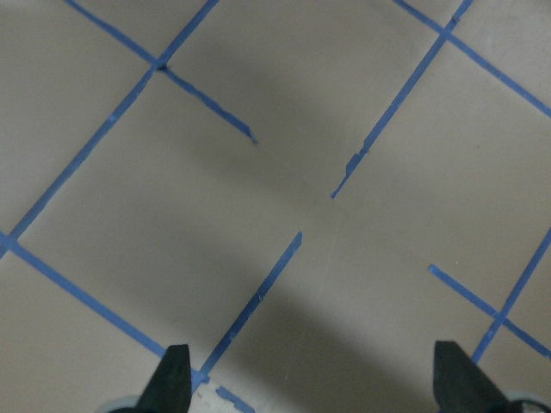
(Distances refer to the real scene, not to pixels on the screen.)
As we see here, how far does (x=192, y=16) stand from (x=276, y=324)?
0.353m

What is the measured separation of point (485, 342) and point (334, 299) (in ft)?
0.593

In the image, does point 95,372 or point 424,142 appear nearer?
point 95,372

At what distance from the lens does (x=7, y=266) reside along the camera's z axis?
0.400 meters

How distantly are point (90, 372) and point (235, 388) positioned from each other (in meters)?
0.146

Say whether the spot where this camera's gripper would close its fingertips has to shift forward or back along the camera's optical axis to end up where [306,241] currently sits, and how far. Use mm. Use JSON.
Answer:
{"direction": "forward", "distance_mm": 276}

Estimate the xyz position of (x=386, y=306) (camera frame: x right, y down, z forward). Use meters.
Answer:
(0.119, 0.109, 0.439)

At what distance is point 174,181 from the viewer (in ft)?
1.401

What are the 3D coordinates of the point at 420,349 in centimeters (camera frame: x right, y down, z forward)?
(15.7, 15.6, 43.8)

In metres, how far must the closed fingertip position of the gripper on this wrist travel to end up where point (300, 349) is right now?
0.280

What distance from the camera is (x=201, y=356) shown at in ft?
1.352

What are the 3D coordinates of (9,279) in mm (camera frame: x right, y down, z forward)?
(-269, 71, 399)

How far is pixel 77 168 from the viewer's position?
0.417 m

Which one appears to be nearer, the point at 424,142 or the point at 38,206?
the point at 38,206

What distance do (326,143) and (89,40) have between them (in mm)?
282

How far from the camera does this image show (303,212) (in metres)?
0.439

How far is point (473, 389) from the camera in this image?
115 mm

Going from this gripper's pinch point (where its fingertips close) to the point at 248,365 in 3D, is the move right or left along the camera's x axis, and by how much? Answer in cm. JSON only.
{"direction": "left", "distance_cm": 4.3}

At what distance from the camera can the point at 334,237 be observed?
0.440 metres

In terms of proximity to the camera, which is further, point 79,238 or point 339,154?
point 339,154

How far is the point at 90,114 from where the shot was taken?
42.4 cm

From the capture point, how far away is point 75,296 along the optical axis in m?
0.404

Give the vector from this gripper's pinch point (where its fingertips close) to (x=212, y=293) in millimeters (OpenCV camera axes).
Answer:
(-81, 33, 259)

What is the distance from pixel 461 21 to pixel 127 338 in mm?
529

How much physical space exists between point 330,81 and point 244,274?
0.782 feet
